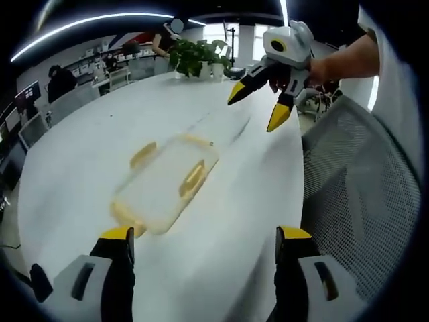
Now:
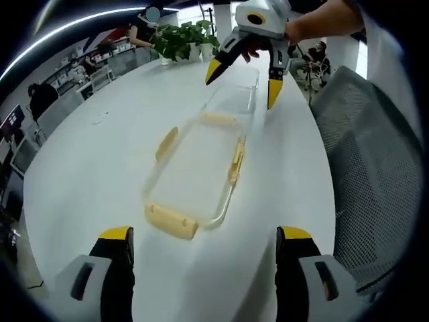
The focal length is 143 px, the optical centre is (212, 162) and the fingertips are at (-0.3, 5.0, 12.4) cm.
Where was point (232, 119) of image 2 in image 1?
[210, 143]
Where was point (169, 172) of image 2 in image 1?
[139, 180]
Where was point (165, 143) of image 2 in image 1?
[140, 154]
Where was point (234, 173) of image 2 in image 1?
[188, 192]
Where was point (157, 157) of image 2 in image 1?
[132, 165]
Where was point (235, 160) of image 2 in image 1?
[189, 180]
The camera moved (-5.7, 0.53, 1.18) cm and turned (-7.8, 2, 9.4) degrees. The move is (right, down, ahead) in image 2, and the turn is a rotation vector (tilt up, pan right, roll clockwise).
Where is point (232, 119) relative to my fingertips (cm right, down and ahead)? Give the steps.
Same point in image 1: (210, 143)
Lens distortion: small
With the camera's turn undone = (210, 143) rotated by (7.8, -2, -9.4) degrees = (200, 124)
Parallax in x = 200 - 232 = -32 px
Pixels from centre = 200 - 212 = -12 px
Depth = (focal length * move right - pixels from centre * move ahead) / parallax = (143 * (-5.7) - (-12) * 1.18) / (-32) = (-815.1 - (-14.16)) / (-32) = -800.94 / (-32) = 25.0 cm
Right of the camera: about 3.8 cm
Down from the camera: about -7.8 cm
Offset = (right, down, depth) - fingertips = (3.8, -7.8, 25.0) - (-0.3, 5.0, 12.4) = (4.1, -12.8, 12.6) cm
Between the fingers? no
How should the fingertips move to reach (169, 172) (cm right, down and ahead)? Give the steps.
Same point in image 1: (139, 180)
Lens distortion: too large to triangulate
Estimated depth: about 19.0 cm
Right of the camera: about -5.9 cm
Down from the camera: about 1.4 cm
Offset = (right, down, depth) - fingertips = (-5.9, 1.4, 19.0) - (-0.3, 5.0, 12.4) = (-5.6, -3.6, 6.6) cm
Between the fingers? no
